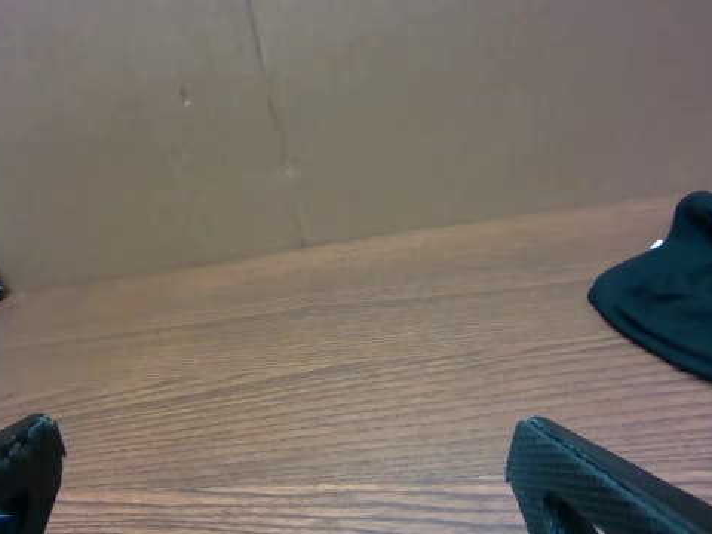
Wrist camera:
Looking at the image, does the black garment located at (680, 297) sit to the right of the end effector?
yes
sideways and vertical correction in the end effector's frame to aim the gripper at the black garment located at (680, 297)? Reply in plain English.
You'd move 30.2 cm right and 10.3 cm down.
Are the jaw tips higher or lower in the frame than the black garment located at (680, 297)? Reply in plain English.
The jaw tips are lower in the frame.
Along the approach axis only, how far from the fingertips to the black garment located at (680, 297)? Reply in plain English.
I'd say 25.3 cm.
